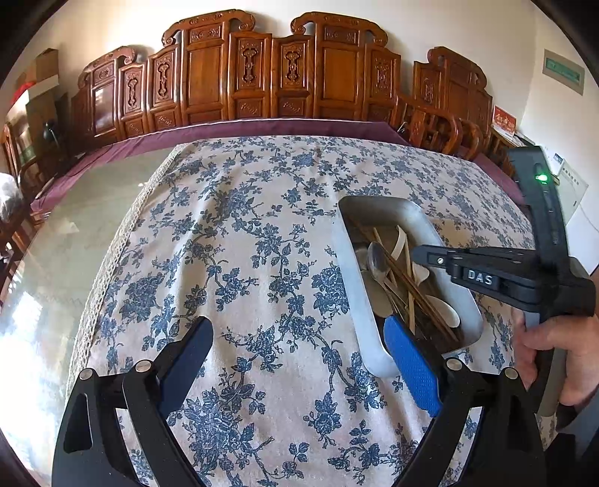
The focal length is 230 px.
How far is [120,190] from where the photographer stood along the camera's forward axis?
37.6 centimetres

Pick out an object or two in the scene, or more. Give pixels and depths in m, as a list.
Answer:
- tray (350, 262): 0.227 m

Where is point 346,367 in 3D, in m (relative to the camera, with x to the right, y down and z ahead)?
(0.045, 0.106, 0.195)

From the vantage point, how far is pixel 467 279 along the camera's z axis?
119 mm

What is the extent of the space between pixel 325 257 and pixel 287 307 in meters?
0.083

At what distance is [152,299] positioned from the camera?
0.227 m

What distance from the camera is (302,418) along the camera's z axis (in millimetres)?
162

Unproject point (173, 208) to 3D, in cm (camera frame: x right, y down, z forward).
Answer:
(-20.8, -7.7, 33.6)

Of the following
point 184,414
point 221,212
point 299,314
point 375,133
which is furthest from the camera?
point 375,133

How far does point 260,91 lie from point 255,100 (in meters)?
0.053

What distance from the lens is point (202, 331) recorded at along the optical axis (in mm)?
102

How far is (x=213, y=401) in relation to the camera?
0.164 meters

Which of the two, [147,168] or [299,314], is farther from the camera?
[147,168]

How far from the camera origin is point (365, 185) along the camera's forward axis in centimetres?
40.4

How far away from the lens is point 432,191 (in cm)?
42.1

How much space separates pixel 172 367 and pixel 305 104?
1.255 meters

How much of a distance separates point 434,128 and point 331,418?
104.4 cm

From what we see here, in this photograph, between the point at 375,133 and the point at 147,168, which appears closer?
the point at 147,168
